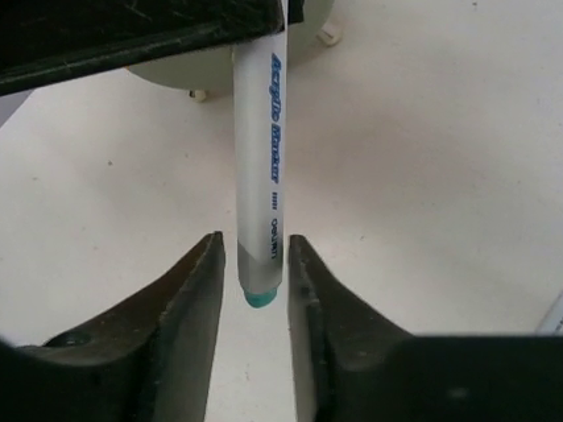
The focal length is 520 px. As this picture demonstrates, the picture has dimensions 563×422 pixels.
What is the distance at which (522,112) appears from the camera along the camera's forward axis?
393 mm

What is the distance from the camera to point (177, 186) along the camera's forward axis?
0.52m

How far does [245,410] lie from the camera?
1.244 ft

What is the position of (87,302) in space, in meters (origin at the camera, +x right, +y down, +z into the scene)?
(-0.185, 0.087, 0.495)

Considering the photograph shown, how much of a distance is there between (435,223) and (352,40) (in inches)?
8.67

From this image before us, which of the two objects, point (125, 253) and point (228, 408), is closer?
point (228, 408)

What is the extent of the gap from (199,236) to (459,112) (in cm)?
24.9

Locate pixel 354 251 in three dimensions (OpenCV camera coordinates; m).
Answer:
(0.056, 0.031, 0.401)

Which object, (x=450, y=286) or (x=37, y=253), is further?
(x=37, y=253)

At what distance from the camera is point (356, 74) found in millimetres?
481

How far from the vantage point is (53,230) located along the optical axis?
568 millimetres

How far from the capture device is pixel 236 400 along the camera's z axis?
0.39m

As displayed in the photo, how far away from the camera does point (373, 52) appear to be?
1.593 ft

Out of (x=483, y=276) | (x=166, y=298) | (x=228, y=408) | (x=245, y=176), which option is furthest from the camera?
(x=228, y=408)

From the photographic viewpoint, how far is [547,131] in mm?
377

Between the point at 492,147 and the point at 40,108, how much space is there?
591 mm

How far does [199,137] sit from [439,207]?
26.2 centimetres

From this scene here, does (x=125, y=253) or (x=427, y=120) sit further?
(x=125, y=253)

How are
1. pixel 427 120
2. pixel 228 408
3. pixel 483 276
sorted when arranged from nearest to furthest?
1. pixel 483 276
2. pixel 228 408
3. pixel 427 120

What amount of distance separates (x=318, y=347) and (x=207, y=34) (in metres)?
0.07

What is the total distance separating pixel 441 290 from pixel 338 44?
274mm

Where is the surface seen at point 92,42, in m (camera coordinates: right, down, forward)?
(-0.042, -0.038, 0.114)

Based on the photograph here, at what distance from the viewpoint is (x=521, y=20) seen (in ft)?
1.41
